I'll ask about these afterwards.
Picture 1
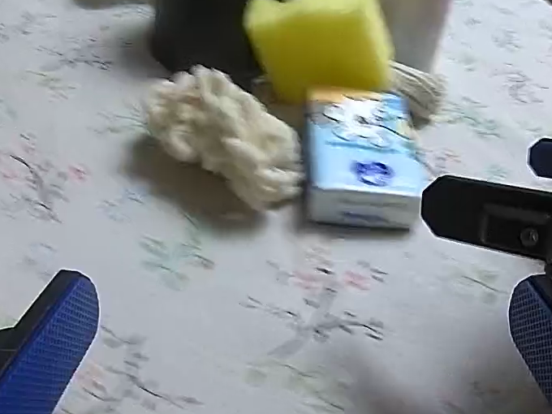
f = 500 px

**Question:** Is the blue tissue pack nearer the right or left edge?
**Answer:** right

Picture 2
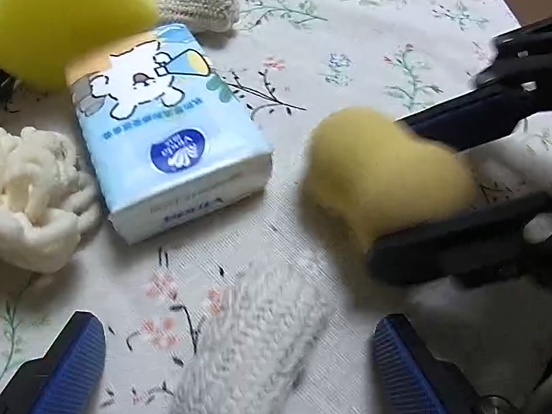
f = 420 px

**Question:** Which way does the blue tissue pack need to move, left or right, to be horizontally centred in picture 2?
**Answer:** right

